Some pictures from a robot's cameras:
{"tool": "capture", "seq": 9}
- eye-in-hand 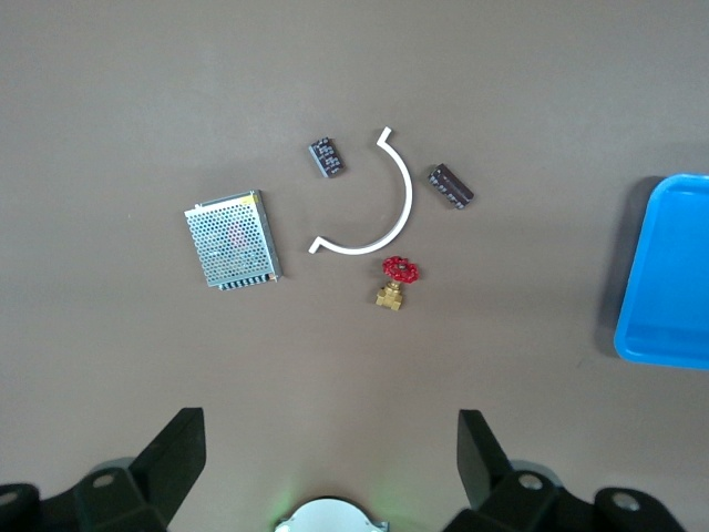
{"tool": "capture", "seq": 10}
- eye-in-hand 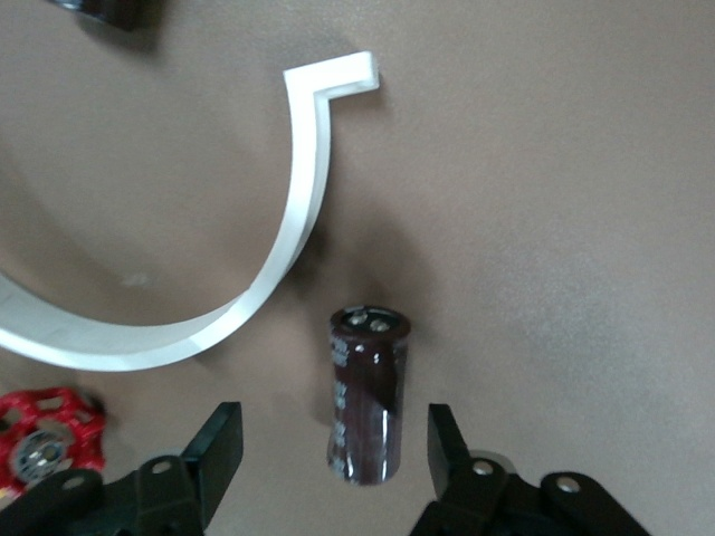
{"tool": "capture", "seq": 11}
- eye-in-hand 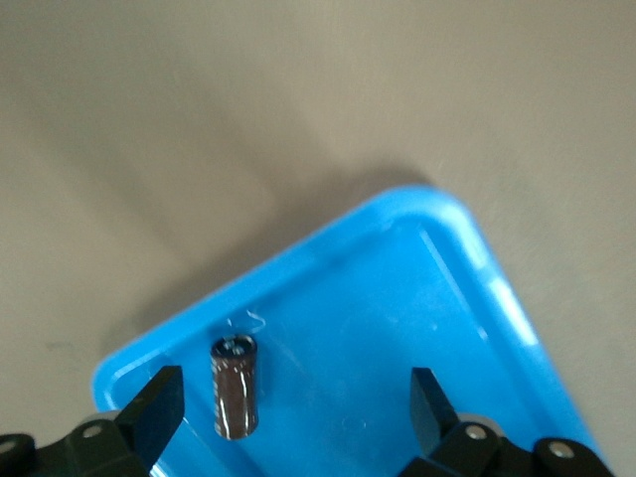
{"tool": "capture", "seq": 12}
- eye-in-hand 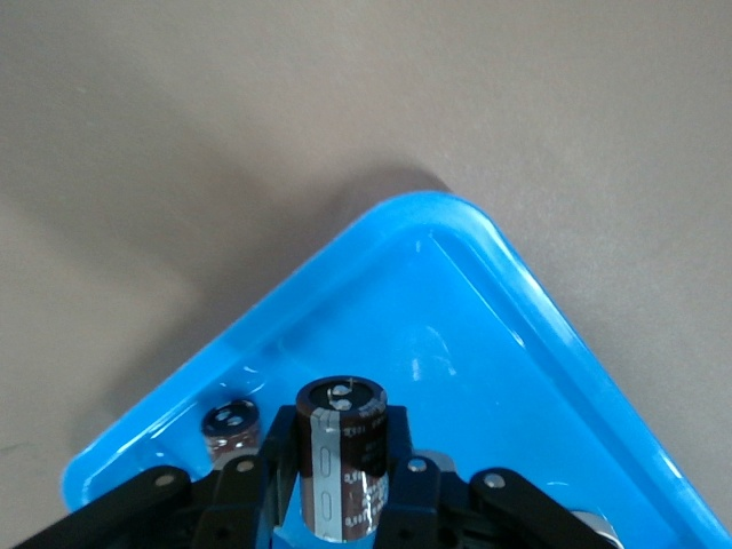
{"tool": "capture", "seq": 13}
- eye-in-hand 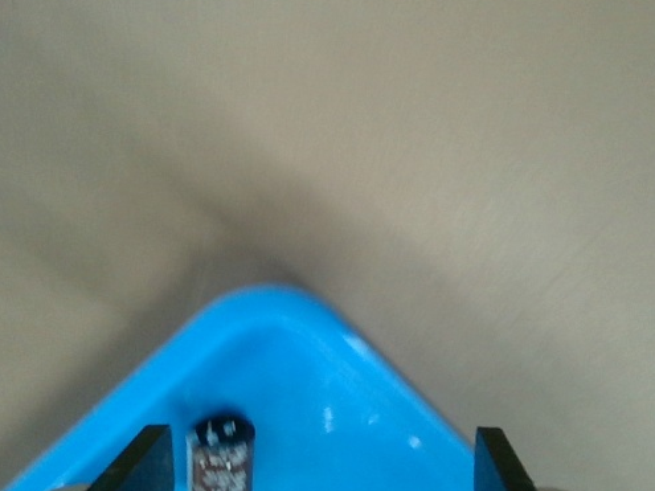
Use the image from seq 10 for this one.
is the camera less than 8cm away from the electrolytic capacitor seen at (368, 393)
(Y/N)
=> N
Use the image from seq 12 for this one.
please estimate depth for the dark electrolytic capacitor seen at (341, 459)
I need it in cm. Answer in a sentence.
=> I'd say 13cm.
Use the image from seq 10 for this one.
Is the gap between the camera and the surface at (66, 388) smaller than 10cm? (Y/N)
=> N
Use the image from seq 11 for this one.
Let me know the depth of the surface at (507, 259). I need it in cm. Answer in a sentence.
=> That's 23cm.
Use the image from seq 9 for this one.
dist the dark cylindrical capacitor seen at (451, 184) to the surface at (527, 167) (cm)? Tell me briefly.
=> roughly 11cm
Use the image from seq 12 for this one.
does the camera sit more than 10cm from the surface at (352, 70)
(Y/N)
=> Y
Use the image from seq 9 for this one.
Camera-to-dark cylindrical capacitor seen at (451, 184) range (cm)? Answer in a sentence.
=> It's roughly 57cm from the lens.
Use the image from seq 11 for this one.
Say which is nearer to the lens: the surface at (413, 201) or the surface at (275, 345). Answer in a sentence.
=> The surface at (413, 201) is in front.
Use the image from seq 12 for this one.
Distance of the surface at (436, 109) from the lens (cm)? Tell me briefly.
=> Looks like 19cm.
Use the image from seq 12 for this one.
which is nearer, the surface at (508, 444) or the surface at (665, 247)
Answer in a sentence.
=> The surface at (665, 247) is closer to the camera.
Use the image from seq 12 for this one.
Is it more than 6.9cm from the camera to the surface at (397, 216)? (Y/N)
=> Y
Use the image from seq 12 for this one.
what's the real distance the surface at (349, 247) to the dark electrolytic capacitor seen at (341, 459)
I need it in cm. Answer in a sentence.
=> My estimate is 8cm.
